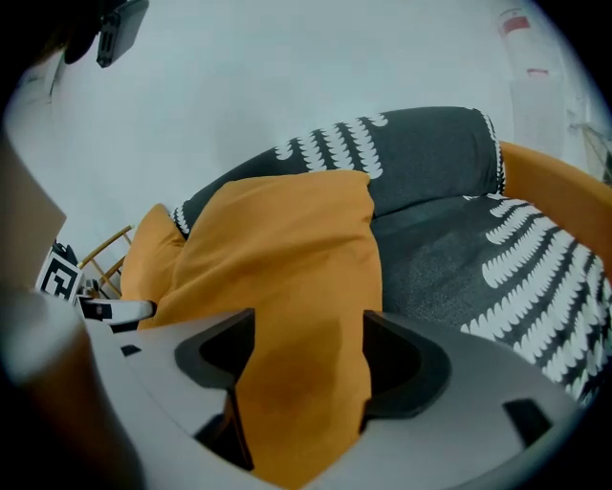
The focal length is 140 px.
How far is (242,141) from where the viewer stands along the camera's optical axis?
13.20 inches

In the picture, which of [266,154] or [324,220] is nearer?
[324,220]

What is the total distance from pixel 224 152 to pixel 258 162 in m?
0.13

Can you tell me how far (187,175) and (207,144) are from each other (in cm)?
14.2

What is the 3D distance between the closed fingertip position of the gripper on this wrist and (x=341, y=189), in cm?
14.8

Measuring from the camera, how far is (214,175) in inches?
15.36

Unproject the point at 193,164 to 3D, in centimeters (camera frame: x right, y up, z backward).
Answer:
(-36.0, 25.4, -36.8)

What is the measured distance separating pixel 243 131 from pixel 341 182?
339 millimetres

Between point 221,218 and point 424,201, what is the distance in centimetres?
39.2

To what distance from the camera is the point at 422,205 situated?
10.36 inches

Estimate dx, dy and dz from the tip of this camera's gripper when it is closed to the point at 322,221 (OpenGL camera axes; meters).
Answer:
(0.026, 0.076, -0.049)

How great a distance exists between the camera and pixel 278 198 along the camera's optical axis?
0.580 ft

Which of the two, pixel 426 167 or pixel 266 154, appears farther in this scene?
pixel 266 154

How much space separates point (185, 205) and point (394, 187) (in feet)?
2.18

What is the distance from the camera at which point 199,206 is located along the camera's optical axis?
0.41 meters

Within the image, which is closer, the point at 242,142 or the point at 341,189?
the point at 341,189

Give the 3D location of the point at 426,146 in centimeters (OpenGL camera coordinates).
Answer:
(28.0, 21.9, -23.8)

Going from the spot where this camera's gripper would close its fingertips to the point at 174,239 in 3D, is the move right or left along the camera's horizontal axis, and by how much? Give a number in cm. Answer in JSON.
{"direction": "left", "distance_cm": 40.4}

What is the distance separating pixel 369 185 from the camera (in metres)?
0.28

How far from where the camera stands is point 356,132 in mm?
273

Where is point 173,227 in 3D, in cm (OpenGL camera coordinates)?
(-46.5, 5.3, -40.9)

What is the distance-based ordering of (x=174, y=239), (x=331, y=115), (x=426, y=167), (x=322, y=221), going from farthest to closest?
(x=174, y=239)
(x=331, y=115)
(x=426, y=167)
(x=322, y=221)

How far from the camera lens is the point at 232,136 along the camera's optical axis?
0.33 meters

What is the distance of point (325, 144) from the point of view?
0.959 ft

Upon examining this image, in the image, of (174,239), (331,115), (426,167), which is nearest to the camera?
(426,167)

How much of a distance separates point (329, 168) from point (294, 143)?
113 mm
